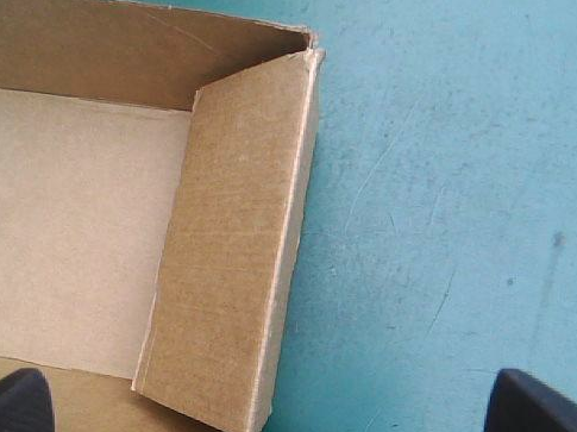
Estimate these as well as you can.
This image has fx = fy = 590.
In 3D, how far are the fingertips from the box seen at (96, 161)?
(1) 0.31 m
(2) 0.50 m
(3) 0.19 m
(1) 0.31 m
